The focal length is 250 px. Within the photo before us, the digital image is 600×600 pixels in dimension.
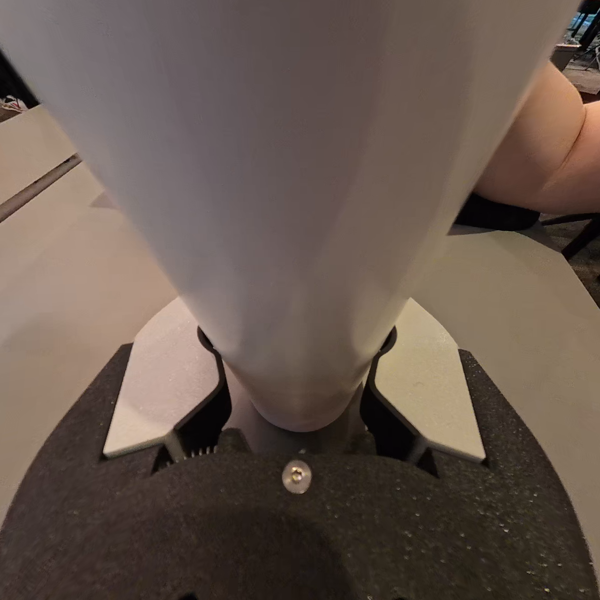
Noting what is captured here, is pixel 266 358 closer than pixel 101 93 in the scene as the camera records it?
No

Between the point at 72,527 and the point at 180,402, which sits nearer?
the point at 72,527

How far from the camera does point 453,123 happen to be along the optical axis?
0.033 m

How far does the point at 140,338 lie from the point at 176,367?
2.1 cm

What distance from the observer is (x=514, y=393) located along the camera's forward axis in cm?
17.9

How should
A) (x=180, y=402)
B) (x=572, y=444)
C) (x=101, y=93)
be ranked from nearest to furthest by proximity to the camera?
(x=101, y=93)
(x=180, y=402)
(x=572, y=444)

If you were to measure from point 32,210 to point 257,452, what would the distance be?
1.112 feet

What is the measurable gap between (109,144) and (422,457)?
8.5 centimetres

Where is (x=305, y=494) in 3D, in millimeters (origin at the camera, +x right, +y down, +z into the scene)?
(1, 37, 47)

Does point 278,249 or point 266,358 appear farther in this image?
point 266,358

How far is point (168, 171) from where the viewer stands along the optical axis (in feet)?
0.117

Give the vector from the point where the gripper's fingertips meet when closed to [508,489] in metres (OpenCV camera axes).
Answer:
(0.044, 0.047, -0.093)

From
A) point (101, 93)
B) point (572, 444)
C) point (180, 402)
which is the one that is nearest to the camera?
point (101, 93)

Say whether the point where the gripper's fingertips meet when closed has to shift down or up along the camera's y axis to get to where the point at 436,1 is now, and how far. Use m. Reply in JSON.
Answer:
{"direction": "up", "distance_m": 0.022}

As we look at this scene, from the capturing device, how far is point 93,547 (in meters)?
0.040

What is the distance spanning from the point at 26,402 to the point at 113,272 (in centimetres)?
11.1

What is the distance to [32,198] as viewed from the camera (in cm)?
27.9

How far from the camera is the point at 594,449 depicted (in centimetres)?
16.1

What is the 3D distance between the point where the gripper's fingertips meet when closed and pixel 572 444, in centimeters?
20.4

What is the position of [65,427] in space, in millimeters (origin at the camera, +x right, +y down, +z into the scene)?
(-56, 31, 60)

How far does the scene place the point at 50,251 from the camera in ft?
0.769

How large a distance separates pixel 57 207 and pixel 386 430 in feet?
1.229

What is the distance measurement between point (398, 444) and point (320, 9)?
0.082 meters

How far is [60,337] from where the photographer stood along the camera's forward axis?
0.607ft

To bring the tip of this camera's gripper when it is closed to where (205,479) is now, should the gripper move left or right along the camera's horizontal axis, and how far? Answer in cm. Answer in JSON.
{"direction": "left", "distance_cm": 1.7}

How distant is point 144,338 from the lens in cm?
8.7

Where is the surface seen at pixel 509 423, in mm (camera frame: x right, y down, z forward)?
(53, 32, 64)
